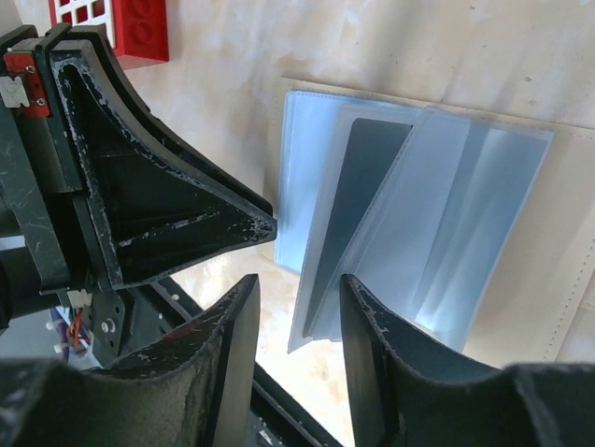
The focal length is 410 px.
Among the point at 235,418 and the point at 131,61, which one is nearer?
the point at 235,418

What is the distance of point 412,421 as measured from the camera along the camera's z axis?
0.052 meters

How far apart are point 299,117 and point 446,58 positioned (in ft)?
0.243

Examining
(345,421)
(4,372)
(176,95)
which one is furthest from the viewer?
(176,95)

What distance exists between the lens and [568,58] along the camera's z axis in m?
0.138

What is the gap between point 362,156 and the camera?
144 millimetres

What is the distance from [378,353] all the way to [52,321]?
0.484 m

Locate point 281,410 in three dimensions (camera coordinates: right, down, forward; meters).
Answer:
(-0.010, 0.122, 0.263)

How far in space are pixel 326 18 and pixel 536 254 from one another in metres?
0.142

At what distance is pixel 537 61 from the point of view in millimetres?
144

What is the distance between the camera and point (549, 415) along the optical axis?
3.0cm

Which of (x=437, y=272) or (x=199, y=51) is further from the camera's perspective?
(x=199, y=51)

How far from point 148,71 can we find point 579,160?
26.7cm

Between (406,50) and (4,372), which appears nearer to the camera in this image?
(4,372)

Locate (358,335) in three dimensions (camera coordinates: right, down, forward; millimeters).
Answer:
(15, 28, 100)

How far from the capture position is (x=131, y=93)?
0.171m

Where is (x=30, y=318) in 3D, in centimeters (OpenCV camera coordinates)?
(-32.4, 11.5, 49.5)

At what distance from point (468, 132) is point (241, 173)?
0.442ft

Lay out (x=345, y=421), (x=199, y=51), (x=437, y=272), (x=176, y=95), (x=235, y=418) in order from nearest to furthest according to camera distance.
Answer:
1. (x=235, y=418)
2. (x=437, y=272)
3. (x=345, y=421)
4. (x=199, y=51)
5. (x=176, y=95)

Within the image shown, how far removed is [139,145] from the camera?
0.156 meters

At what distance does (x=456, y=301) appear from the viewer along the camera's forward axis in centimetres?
17.1

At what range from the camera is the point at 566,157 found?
14.2 cm

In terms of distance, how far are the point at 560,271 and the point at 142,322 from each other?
12.33 inches
